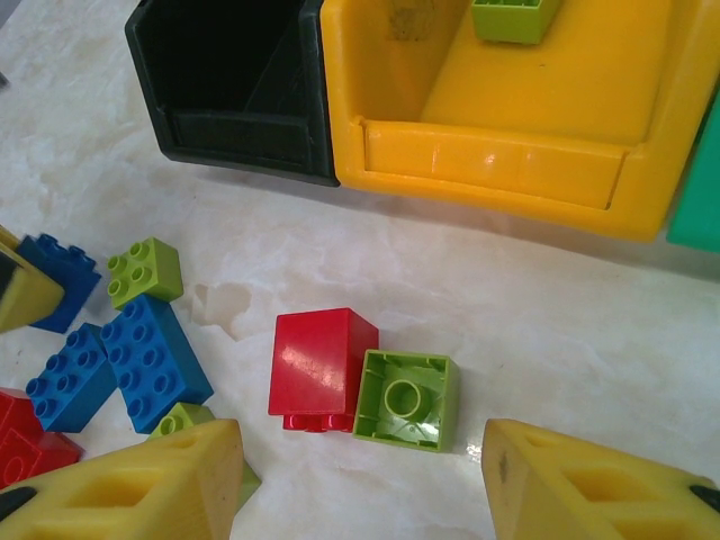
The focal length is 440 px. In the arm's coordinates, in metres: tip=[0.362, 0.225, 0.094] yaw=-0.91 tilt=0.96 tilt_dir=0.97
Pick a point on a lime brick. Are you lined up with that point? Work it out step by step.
Lime brick: pixel (512, 17)
Spot straight below the gripper: (438, 457)
Gap right in the picture: about 0.052 m
Gap up in the picture: about 0.183 m
Picture right, in the arm's axes = (cos(yaw), sin(yaw)) = (cos(-0.91), sin(-0.91)) = (0.614, -0.790)
Picture up, in the arm's axes = (-sin(yaw), cos(yaw)) = (0.790, 0.614)
Move = gap right * picture right + gap up * picture up = 0.052 * (0.614, -0.790) + 0.183 * (0.790, 0.614) = (0.176, 0.071) m
Goal = tip + move = (0.362, 0.225) + (0.176, 0.071) = (0.538, 0.296) m
Distance to move = sqrt(0.176^2 + 0.071^2) = 0.190 m
Lined up (within 0.02 m)? 0.190 >= 0.02, so no
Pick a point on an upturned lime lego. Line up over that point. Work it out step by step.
Upturned lime lego: pixel (405, 399)
Spot straight below the gripper: (438, 457)
Gap right in the picture: about -0.010 m
Gap up in the picture: about 0.019 m
Picture right, in the arm's axes = (cos(yaw), sin(yaw)) = (cos(-0.91), sin(-0.91)) = (0.614, -0.790)
Picture up, in the arm's axes = (-sin(yaw), cos(yaw)) = (0.790, 0.614)
Move = gap right * picture right + gap up * picture up = -0.010 * (0.614, -0.790) + 0.019 * (0.790, 0.614) = (0.009, 0.020) m
Goal = tip + move = (0.362, 0.225) + (0.009, 0.020) = (0.371, 0.245) m
Distance to move = sqrt(0.009^2 + 0.020^2) = 0.022 m
Already lined up (within 0.02 m)? 0.022 >= 0.02, so no
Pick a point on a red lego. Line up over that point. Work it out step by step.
Red lego: pixel (321, 366)
Spot straight below the gripper: (438, 457)
Gap right in the picture: about -0.037 m
Gap up in the picture: about 0.031 m
Picture right, in the arm's axes = (cos(yaw), sin(yaw)) = (cos(-0.91), sin(-0.91)) = (0.614, -0.790)
Picture up, in the arm's axes = (-sin(yaw), cos(yaw)) = (0.790, 0.614)
Move = gap right * picture right + gap up * picture up = -0.037 * (0.614, -0.790) + 0.031 * (0.790, 0.614) = (0.002, 0.048) m
Goal = tip + move = (0.362, 0.225) + (0.002, 0.048) = (0.364, 0.273) m
Distance to move = sqrt(0.002^2 + 0.048^2) = 0.048 m
Already lined up (within 0.02 m)? 0.048 >= 0.02, so no
